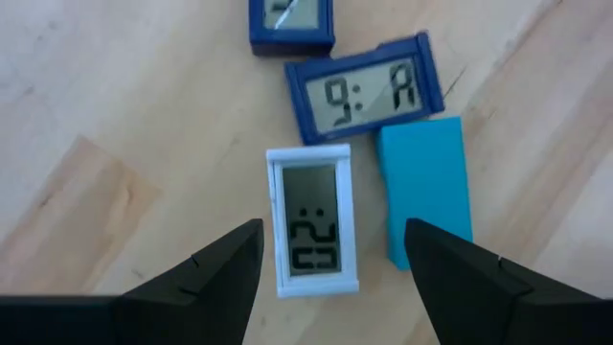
**Question:** Would turning the camera right swing it away from or toward the teal block located at (420, 147)?
**Answer:** toward

**Question:** Reading the image line by line, starting at the top like a page of text, which of the teal block located at (420, 147) or the blue clock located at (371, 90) comes later?
**Answer:** the teal block

